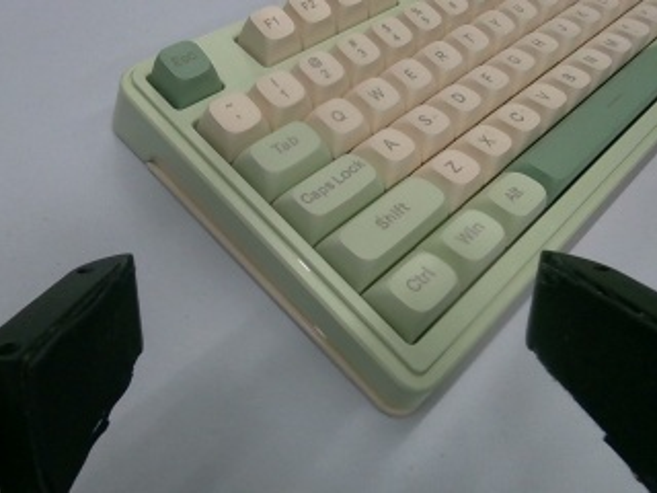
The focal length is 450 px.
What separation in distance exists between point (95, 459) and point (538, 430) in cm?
12.2

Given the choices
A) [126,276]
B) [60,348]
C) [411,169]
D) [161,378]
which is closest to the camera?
[60,348]

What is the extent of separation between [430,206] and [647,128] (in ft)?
0.350

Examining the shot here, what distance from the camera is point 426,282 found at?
121 millimetres

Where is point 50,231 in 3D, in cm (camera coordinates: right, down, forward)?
(-9.5, -0.5, 14.3)

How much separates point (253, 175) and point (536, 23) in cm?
15.5

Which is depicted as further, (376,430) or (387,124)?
(387,124)

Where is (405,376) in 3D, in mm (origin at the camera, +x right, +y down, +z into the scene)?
(19, 33, 114)

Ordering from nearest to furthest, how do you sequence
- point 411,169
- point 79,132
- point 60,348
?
point 60,348
point 411,169
point 79,132

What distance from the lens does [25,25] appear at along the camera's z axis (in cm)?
20.1

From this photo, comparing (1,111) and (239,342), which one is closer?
(239,342)

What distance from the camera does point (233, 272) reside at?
146mm

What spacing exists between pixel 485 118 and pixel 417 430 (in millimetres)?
110

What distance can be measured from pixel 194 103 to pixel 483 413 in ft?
0.433

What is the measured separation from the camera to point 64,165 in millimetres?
159

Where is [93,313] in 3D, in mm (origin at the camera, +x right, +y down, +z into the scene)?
(-39, 11, 71)

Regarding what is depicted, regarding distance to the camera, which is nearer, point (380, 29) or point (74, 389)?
point (74, 389)

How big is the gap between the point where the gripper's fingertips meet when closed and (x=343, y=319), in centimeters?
1.3

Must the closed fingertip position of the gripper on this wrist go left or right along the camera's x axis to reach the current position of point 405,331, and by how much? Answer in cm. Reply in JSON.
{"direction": "right", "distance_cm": 2.1}

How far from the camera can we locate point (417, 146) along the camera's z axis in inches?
5.85

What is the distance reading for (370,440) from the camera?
12.4 centimetres

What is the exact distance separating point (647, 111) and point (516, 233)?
0.095m

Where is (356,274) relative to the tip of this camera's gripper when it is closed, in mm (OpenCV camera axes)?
(8, 0, 8)

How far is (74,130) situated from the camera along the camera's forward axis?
0.169 metres

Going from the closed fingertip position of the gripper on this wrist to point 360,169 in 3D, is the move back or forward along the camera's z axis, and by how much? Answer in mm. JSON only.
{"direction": "forward", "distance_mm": 23}

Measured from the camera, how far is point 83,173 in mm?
158

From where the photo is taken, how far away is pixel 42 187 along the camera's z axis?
152 millimetres
